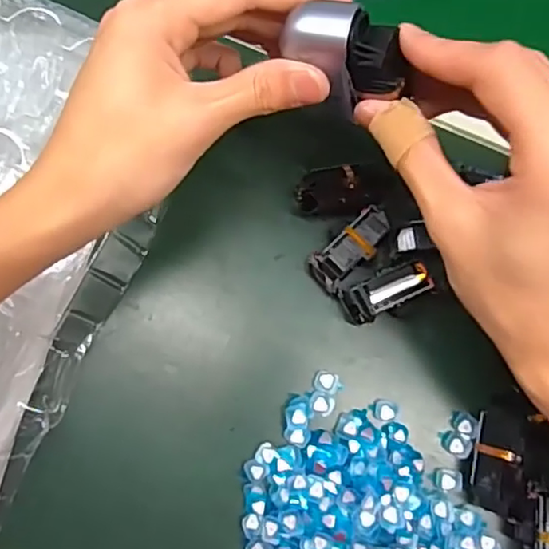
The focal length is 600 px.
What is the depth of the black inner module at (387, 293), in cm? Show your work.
Opposite edges: (345, 312), (429, 270)
Actual size ≈ 4.9 cm
Size in pixels = √((429 - 345)² + (312 - 270)²) = 94 px
Depth = focal length × actual size / size in pixels = 600 × 4.9 / 94 = 31.3 cm
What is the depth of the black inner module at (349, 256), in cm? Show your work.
Opposite edges: (385, 212), (317, 282)
Actual size ≈ 5.2 cm
Size in pixels = √((385 - 317)² + (282 - 212)²) = 98 px
Depth = focal length × actual size / size in pixels = 600 × 5.2 / 98 = 31.8 cm
